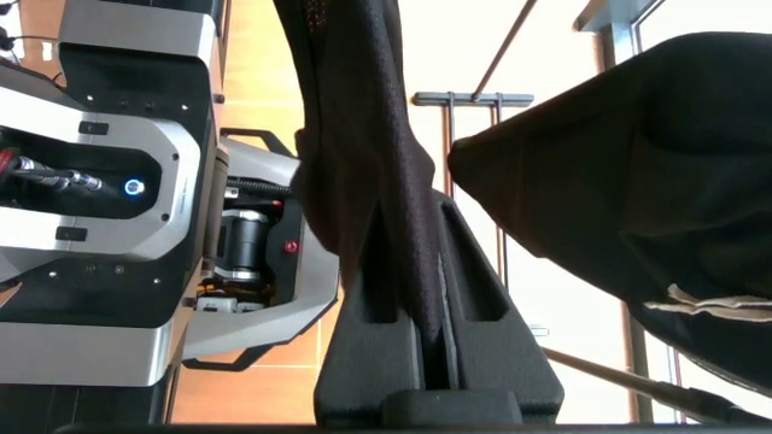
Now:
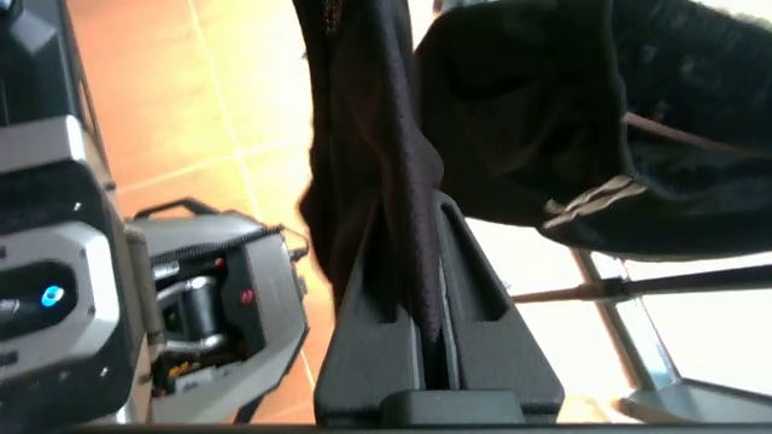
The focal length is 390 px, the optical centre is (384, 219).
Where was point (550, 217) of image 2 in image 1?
[657, 297]
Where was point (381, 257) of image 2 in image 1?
on the gripper
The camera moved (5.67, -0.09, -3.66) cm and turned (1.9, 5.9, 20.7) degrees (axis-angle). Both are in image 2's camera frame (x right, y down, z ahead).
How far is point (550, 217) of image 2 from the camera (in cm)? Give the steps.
Same point in image 1: (657, 297)
Lens distortion: small
Corrected for the turn = (657, 297) rotated by (-1.9, -5.9, -20.7) degrees = (614, 216)
Parallax in x = 614 - 550 = 64 px
Pixels from centre = 614 - 384 = 230 px
Depth = (focal length · move right - pixels from centre · move ahead) / parallax = (390 · 5.67 - 230 · (-3.66)) / 64 = (2211.3 - (-841.8)) / 64 = 3053.1 / 64 = 47.7 cm
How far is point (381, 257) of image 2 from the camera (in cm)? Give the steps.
Same point in image 1: it moves with the camera, so can't triangulate
Estimated depth ≈ 10.3 cm
